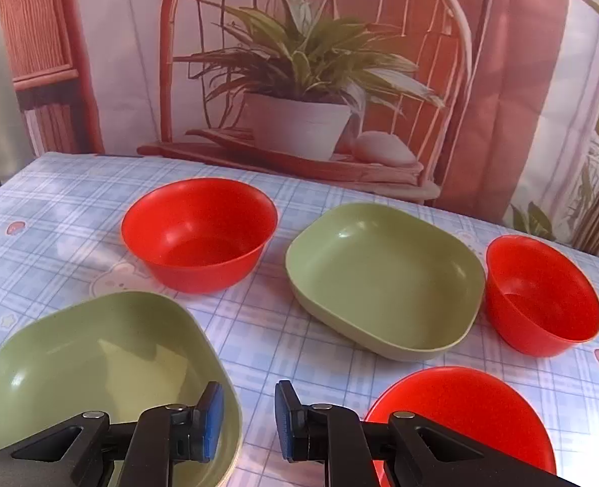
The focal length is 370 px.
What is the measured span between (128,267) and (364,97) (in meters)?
0.358

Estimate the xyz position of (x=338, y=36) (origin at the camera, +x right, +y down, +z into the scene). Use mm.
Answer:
(56, -260, 419)

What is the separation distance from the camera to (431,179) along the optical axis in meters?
0.529

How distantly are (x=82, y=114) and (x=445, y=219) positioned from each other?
567mm

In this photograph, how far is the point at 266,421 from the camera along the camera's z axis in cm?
20.7

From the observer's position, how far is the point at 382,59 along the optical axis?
43.0cm

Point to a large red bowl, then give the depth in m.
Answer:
(199, 234), 0.326 m

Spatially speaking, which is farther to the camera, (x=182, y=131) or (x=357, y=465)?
(x=182, y=131)

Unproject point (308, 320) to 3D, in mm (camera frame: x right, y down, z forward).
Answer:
(7, 56, 272)

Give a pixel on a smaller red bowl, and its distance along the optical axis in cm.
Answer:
(541, 297), 29.5 cm

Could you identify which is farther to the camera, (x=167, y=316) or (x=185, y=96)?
(x=185, y=96)

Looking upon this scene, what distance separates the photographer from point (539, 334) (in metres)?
0.219

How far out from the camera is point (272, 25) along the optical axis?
42.3 cm

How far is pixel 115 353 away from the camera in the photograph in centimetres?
19.1

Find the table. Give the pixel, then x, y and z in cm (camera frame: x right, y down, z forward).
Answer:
(282, 332), at (-1.2, 6.3, 26.1)

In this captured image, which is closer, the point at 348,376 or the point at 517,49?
the point at 348,376

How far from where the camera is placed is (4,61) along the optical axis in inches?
33.03

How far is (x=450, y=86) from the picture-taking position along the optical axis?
17.04 inches

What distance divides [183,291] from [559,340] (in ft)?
0.910

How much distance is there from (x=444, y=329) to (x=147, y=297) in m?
0.206
